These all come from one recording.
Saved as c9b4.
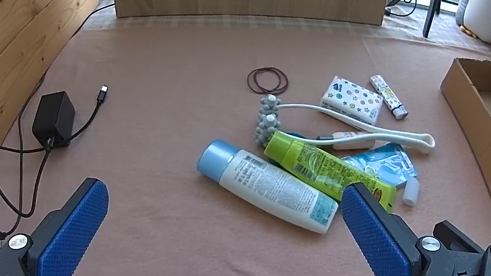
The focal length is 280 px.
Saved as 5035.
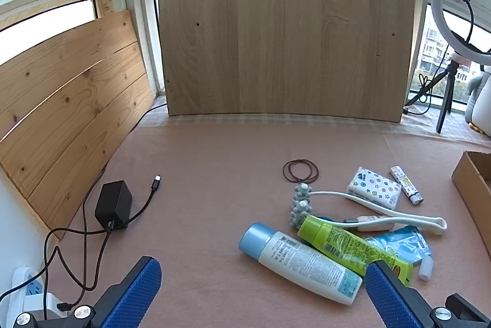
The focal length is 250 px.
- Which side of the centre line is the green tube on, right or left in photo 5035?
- right
